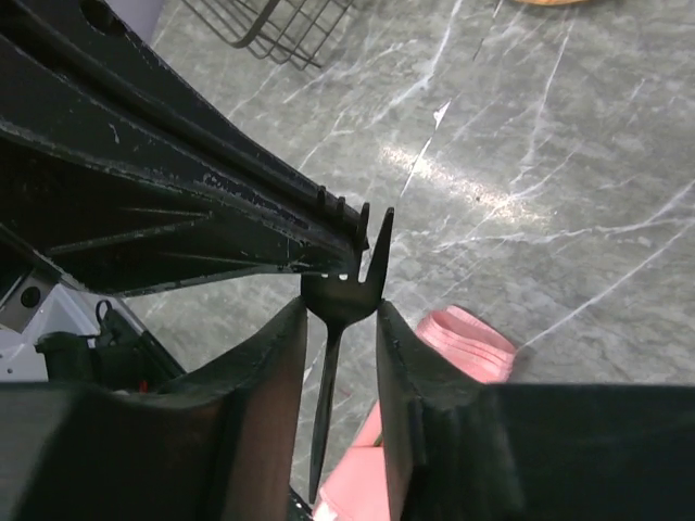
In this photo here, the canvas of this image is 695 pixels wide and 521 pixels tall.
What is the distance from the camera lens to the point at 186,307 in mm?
568

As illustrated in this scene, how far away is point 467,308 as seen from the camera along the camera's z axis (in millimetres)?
379

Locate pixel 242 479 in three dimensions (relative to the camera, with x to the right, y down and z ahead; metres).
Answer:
(-0.018, 0.035, 0.066)

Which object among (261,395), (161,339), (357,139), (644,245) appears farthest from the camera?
(161,339)

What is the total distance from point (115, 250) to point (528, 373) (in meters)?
0.324

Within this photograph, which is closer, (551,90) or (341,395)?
(551,90)

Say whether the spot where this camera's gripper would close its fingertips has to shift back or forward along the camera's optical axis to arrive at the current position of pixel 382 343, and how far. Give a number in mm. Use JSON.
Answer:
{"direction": "back", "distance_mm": 42}

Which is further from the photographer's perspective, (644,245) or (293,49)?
(293,49)

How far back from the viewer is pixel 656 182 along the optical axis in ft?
1.032

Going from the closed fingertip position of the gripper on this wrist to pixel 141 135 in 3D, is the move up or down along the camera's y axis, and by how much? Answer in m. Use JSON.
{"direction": "up", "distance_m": 0.045}

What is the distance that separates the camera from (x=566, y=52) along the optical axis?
352mm

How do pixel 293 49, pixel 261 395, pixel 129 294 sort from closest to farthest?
pixel 261 395 < pixel 129 294 < pixel 293 49

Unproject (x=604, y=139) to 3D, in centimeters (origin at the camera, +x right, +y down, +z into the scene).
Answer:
(19.6, -9.4, 33.4)

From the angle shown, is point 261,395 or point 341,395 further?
point 341,395

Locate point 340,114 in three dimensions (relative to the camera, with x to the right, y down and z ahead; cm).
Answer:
(-1.6, -15.5, 46.1)

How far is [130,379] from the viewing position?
0.571 metres

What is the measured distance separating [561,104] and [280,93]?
12.24 inches

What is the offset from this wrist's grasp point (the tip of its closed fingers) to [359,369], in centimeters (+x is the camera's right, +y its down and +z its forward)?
(1.0, 9.4, 28.0)

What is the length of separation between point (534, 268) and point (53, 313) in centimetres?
77.8

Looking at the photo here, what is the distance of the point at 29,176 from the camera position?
0.102m

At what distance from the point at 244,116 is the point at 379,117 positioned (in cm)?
19.3

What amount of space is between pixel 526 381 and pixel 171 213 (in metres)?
0.327

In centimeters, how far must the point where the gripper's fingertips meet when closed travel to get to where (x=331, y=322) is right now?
0.7

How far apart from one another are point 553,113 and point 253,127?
1.115ft

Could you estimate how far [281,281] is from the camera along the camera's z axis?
1.602ft

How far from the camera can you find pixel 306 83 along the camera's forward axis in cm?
48.8

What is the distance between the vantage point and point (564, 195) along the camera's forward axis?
345mm
